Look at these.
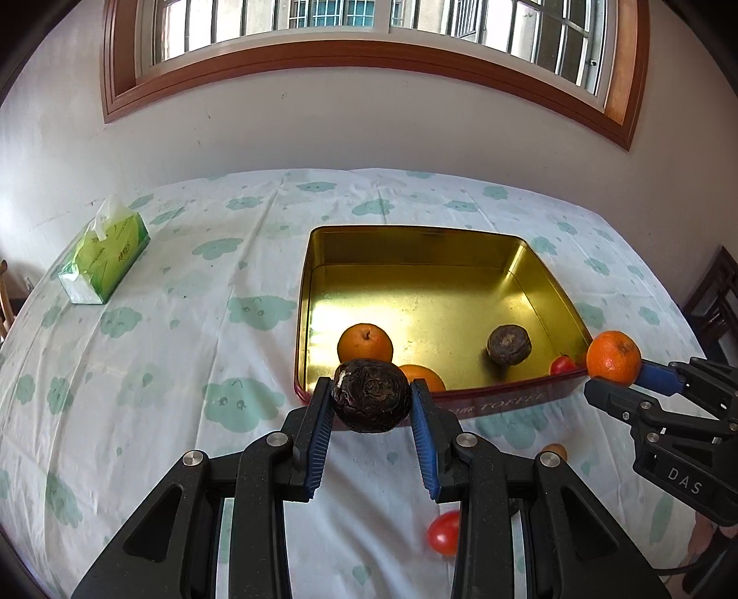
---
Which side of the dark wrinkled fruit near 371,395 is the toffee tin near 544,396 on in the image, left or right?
right
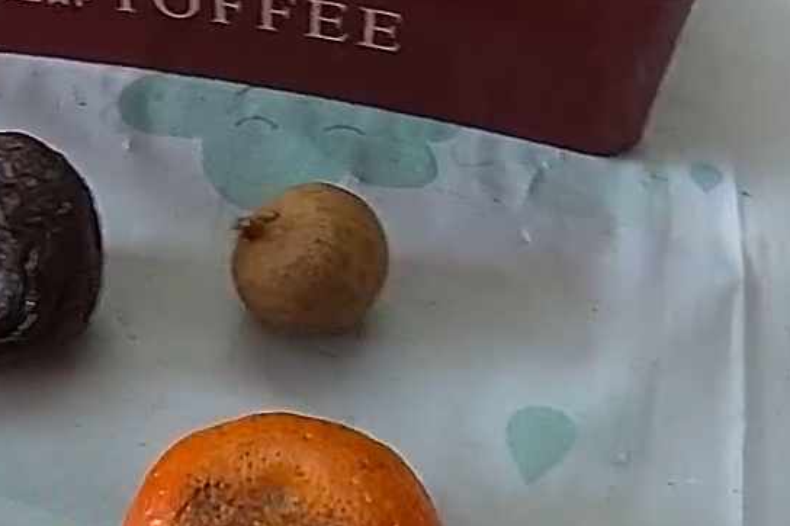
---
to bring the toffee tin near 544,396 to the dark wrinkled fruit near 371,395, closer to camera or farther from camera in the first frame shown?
closer
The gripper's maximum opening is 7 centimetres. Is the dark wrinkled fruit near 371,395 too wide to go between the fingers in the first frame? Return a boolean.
false
